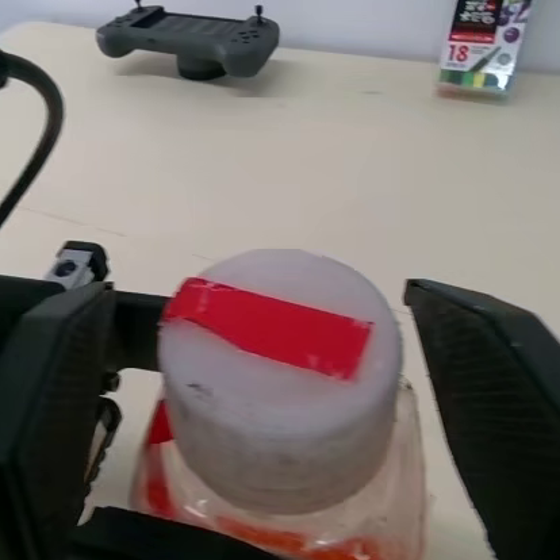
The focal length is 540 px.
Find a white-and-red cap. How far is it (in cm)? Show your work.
Position in the image: (279, 359)
Opposite edges: (280, 250), (280, 513)
Size in pixels = 513 - 250 = 263 px
Real size: about 4.8 cm
Distance = focal length * real size / size in pixels = 540 * 4.8 / 263 = 9.9 cm
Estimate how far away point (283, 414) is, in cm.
8.4
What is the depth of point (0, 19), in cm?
85.3
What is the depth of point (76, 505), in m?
0.075
